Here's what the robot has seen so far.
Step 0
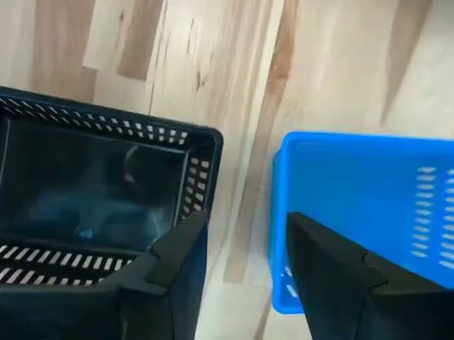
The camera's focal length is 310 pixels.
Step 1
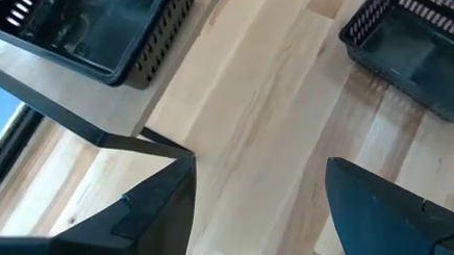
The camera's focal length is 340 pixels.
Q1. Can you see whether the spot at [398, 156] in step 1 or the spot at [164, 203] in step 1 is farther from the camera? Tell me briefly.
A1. The more distant is the spot at [398, 156] in step 1.

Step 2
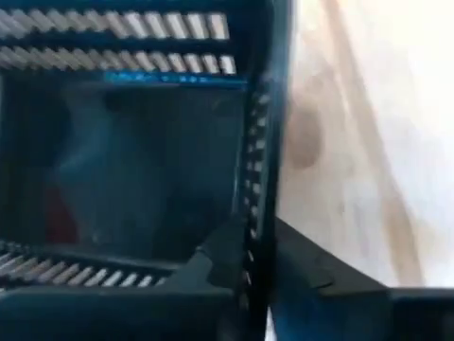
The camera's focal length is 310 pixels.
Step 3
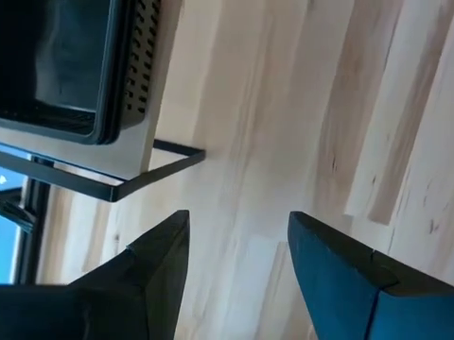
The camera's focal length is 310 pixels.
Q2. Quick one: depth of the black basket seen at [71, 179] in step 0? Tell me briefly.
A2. Maybe 8.6 inches.

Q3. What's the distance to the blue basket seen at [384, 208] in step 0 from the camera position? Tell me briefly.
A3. Looks like 10.4 inches.

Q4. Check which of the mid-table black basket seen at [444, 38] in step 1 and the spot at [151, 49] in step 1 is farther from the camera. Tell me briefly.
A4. Probably the mid-table black basket seen at [444, 38] in step 1.

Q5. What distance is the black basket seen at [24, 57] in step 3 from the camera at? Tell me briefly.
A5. Estimated at 8.5 inches.

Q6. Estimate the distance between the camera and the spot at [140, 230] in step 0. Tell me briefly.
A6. Its depth is about 9.1 inches.

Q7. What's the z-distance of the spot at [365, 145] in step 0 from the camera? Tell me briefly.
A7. Maybe 8.2 inches.

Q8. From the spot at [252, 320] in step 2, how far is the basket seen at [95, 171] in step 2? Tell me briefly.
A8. Estimated: 4.0 inches.

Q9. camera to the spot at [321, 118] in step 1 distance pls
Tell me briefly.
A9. I'd say 14.7 inches.

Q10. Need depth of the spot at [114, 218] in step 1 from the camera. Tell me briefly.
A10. It's roughly 2.6 inches from the lens.

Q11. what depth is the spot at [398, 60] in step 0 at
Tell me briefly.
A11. Depth: 10.3 inches.

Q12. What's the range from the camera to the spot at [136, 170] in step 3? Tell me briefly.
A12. Roughly 8.2 inches.

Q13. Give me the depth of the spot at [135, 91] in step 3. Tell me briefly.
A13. I'd say 7.1 inches.

